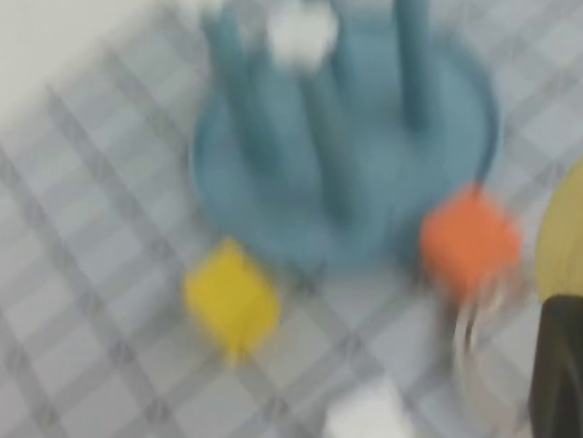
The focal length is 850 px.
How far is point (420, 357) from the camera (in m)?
0.433
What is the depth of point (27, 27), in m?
0.567
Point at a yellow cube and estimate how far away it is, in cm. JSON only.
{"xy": [230, 296], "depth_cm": 43.4}
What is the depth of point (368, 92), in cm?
53.6
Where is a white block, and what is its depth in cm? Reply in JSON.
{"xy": [366, 434], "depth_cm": 38.6}
